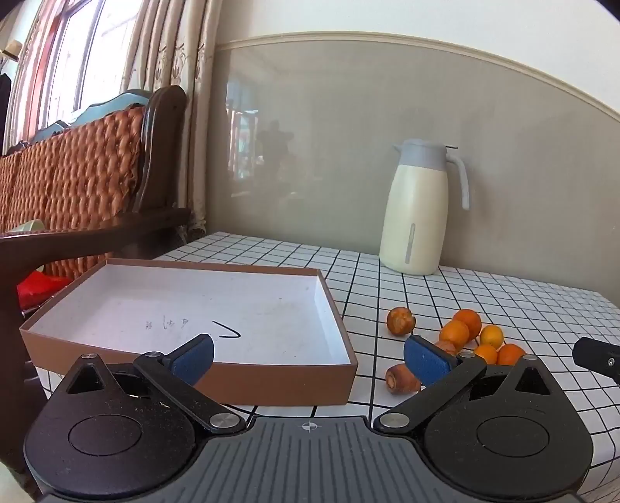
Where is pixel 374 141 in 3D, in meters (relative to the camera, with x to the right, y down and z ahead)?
(0.154, -0.297, 0.625)

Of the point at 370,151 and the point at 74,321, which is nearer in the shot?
the point at 74,321

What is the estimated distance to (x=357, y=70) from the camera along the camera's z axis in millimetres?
579

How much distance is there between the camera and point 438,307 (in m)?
0.432

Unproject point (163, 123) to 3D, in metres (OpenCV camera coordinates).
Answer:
(-0.363, -0.358, 0.589)

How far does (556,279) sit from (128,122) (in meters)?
1.224

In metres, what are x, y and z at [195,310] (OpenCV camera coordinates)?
(-0.147, 0.056, 0.349)

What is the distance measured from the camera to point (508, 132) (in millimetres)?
528

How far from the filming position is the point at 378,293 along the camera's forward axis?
466 mm

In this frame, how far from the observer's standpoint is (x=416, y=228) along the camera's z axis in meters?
0.526

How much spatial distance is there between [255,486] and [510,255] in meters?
0.777

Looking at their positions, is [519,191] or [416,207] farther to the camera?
[519,191]

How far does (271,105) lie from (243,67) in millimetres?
155

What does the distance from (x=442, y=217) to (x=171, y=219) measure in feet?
2.011

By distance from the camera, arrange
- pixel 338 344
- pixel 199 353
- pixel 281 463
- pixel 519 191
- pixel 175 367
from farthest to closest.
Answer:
pixel 519 191
pixel 338 344
pixel 199 353
pixel 175 367
pixel 281 463

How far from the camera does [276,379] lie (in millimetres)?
208

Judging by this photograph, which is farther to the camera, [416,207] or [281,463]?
[416,207]

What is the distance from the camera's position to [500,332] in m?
0.302

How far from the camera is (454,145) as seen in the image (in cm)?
57.9

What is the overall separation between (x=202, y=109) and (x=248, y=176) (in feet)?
0.765

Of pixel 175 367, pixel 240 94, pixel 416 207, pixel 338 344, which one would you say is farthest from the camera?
pixel 240 94

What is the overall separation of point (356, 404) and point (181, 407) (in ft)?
0.667

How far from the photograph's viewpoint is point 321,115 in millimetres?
635
